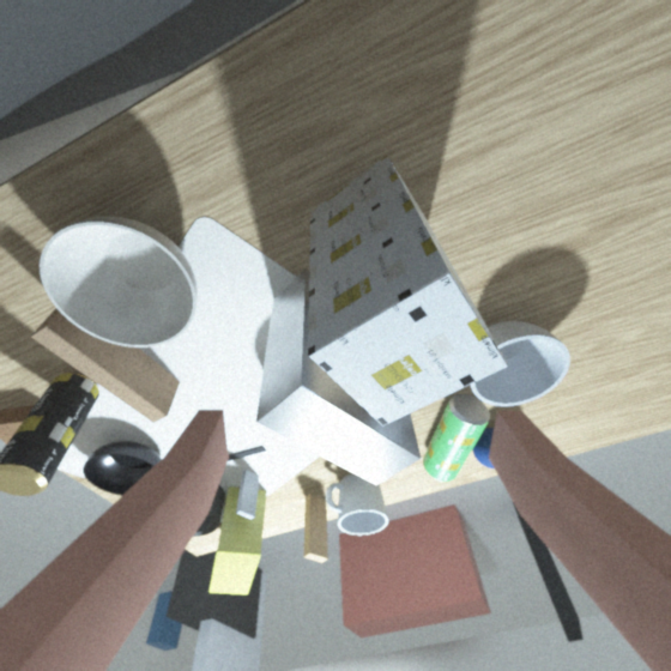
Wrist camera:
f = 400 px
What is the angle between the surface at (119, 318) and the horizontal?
roughly 61°
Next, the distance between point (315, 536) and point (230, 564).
roughly 13 centimetres
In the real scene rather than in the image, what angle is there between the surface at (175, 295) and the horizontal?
roughly 46°
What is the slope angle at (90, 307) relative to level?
roughly 66°
